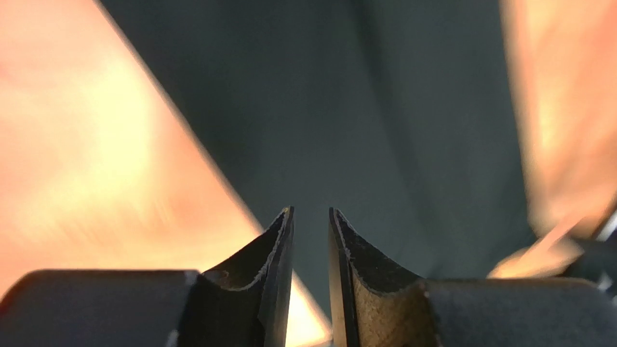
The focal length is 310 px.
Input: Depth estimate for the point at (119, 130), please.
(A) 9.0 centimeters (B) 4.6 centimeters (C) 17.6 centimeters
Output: (C)
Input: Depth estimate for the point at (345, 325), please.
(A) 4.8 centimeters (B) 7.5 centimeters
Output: (B)
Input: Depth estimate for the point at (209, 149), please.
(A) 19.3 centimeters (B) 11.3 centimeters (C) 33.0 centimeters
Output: (A)
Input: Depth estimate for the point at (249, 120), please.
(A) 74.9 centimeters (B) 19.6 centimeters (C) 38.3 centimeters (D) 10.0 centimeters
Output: (B)
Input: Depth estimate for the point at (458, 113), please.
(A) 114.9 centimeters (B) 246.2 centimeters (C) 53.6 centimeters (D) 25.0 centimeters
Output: (D)
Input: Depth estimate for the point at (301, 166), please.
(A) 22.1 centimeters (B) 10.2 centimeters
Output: (A)
